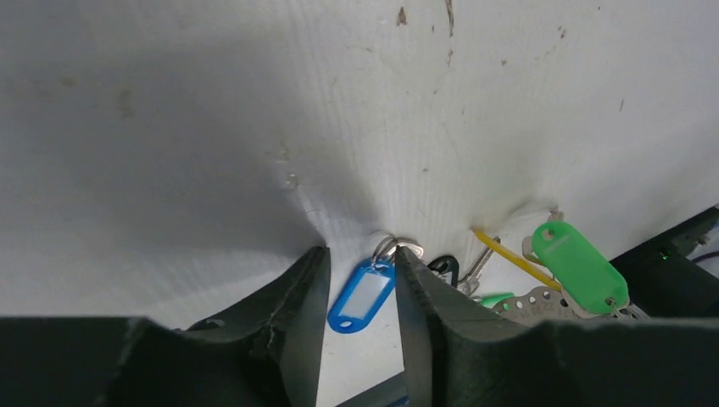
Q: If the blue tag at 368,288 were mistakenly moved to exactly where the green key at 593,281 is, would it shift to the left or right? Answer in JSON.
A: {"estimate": "right"}
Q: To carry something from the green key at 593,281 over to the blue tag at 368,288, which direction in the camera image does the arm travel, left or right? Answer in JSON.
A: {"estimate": "left"}
